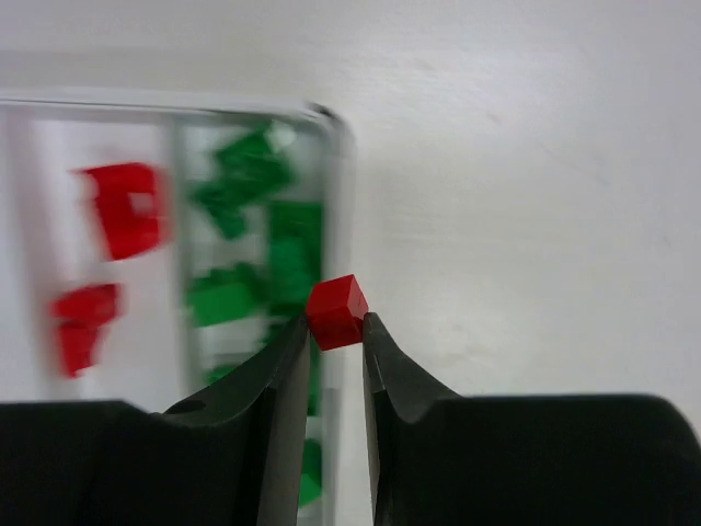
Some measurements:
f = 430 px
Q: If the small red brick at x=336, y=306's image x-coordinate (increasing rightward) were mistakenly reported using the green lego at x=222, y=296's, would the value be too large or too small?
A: too small
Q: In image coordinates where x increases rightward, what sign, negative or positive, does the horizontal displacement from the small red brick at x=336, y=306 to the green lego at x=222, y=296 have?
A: negative
